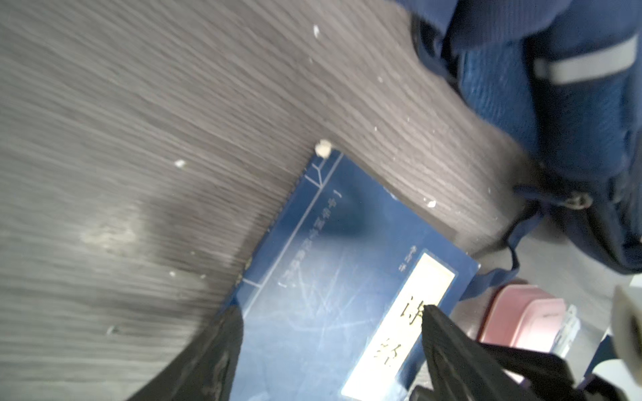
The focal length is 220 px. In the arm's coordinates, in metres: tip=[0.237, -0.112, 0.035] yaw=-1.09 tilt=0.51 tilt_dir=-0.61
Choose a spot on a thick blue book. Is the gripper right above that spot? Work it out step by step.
Thick blue book: at (348, 266)
Going straight down, the gripper lands at: (310, 295)
Error right in the picture: about 0.021 m
Error up in the picture: about 0.009 m
Picture right, in the arm's axes = (cos(yaw), sin(yaw)) = (cos(-1.09), sin(-1.09)) = (0.462, -0.887)
Picture up, in the arm's axes = (-sin(yaw), cos(yaw)) = (0.887, 0.462)
Move = error right * picture right + error up * picture up = 0.021 * (0.462, -0.887) + 0.009 * (0.887, 0.462) = (0.018, -0.014) m
New position = tip + move = (0.237, -0.112) + (0.018, -0.014) = (0.255, -0.126) m
Distance to move = sqrt(0.018^2 + (-0.014)^2) = 0.023 m
Lined up (within 0.02 m)? 0.023 >= 0.02, so no
